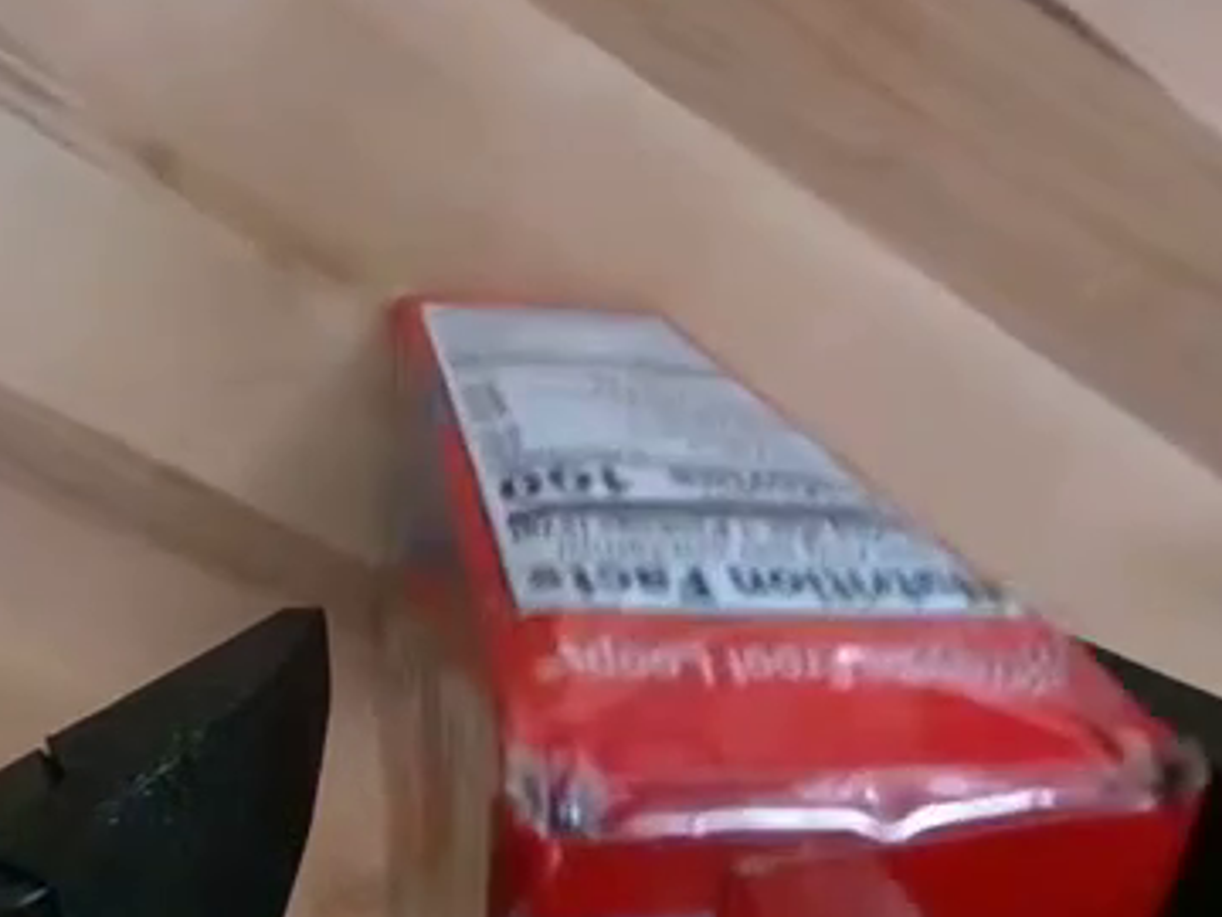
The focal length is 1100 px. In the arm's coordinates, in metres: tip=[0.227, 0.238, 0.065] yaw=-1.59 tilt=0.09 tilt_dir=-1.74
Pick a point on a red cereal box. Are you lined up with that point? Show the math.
Red cereal box: at (792, 799)
Going straight down, the gripper lands at: (656, 645)
Error right in the picture ~ -0.002 m
Error up in the picture ~ 0.019 m (measured in the arm's xy plane; from this camera angle, the point appears below the landing spot)
Picture right, in the arm's axes = (cos(yaw), sin(yaw)) = (cos(-1.59), sin(-1.59)) = (-0.019, -1.000)
Picture up, in the arm's axes = (-sin(yaw), cos(yaw)) = (1.000, -0.019)
Move = error right * picture right + error up * picture up = -0.002 * (-0.019, -1.000) + 0.019 * (1.000, -0.019) = (0.019, 0.002) m
Goal = tip + move = (0.227, 0.238) + (0.019, 0.002) = (0.246, 0.240) m
Length of the move = sqrt(0.019**2 + 0.002**2) = 0.019 m
Lined up (within 0.02 m)? 0.019 < 0.02, so yes
